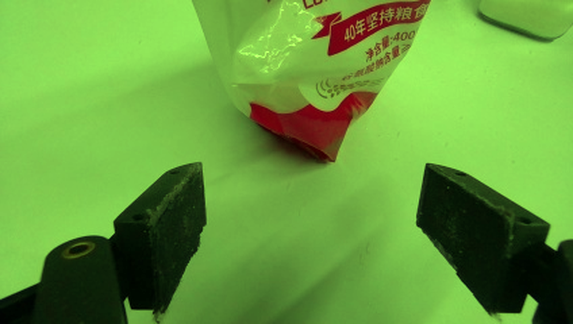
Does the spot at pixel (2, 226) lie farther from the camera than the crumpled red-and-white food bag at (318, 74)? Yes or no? Yes
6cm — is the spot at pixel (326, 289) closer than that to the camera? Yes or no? No
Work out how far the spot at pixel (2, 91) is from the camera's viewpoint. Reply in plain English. I'd say 18.0cm.
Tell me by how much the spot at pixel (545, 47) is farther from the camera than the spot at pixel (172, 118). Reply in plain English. Just about 7.7cm.
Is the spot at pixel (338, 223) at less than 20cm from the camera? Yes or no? Yes
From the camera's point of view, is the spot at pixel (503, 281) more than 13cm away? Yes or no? No
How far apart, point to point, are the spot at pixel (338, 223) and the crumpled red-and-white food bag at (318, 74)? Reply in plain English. 7.5cm or so.
